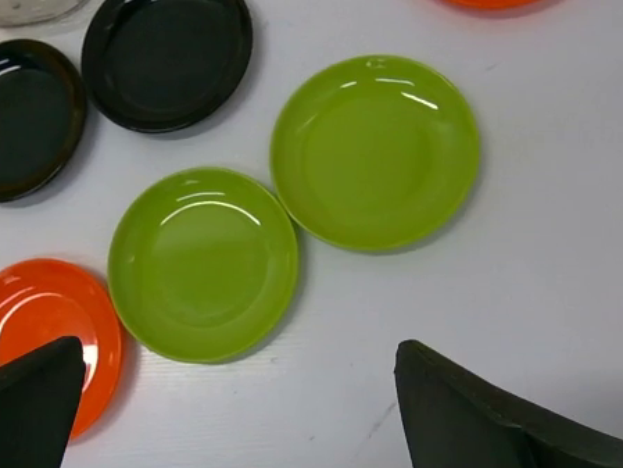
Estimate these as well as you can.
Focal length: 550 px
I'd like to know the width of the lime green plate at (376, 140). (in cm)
15.2

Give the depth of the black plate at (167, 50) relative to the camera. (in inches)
18.2

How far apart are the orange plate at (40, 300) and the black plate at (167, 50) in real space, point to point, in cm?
23.6

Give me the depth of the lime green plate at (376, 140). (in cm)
41.4

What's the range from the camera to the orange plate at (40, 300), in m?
0.450

